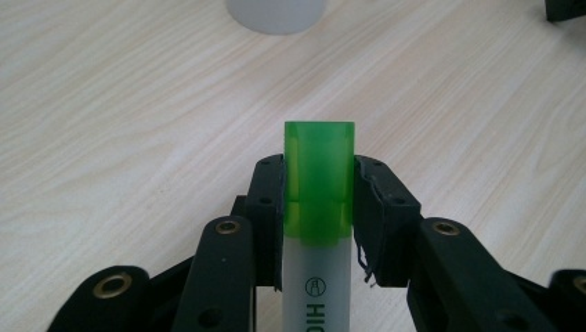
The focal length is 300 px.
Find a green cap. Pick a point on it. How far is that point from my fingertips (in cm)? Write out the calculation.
Where the fingertips would meet: at (318, 186), depth ~ 11.4 cm
Green cap: at (318, 141), depth ~ 9.3 cm
Ahead = object depth - fingertip depth = 9.3 - 11.4 = -2.1 cm
Right of the fingertips ~ -0.2 cm
Down from the fingertips ~ -1.5 cm
Distance = sqrt(ahead**2 + right**2 + down**2) = sqrt((-2.1)**2 + (-0.2)**2 + (-1.5)**2) = 2.6 cm
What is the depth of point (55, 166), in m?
0.17
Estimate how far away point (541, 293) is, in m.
0.06
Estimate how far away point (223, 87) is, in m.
0.20
